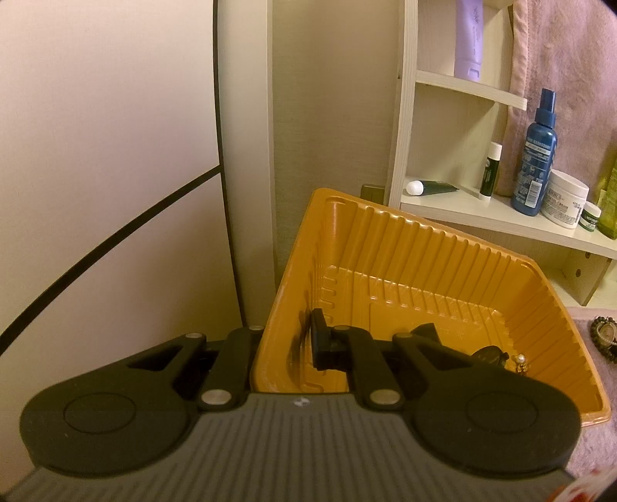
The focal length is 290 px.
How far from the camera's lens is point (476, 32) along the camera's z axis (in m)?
0.185

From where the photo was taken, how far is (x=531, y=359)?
19.2cm

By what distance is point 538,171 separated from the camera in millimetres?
234

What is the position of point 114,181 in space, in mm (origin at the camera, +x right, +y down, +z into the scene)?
(-153, -51, 194)

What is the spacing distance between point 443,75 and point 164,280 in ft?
1.109

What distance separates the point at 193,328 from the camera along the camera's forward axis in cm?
34.5

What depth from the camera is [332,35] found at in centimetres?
28.0

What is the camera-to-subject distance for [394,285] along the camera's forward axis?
0.892 ft

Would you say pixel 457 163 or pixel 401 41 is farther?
pixel 457 163

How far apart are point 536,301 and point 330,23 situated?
393 millimetres

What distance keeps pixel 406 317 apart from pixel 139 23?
35.1 centimetres

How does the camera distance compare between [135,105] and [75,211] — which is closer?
[75,211]

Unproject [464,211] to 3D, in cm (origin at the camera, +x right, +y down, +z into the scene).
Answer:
(17.0, -3.4, 26.4)

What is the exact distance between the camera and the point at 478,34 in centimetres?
18.7

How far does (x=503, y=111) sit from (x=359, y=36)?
201 mm

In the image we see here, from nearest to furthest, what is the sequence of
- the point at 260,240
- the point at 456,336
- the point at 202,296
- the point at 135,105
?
the point at 135,105 → the point at 456,336 → the point at 202,296 → the point at 260,240

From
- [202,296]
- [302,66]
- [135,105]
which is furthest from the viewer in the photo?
[202,296]

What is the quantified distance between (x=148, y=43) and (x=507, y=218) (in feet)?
1.310

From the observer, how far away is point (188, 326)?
13.10 inches

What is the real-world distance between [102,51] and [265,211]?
0.289m

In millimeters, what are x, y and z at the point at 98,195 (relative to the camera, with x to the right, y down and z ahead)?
(-159, -38, 179)

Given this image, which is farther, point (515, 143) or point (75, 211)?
point (515, 143)

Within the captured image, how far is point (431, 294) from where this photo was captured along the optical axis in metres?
0.270
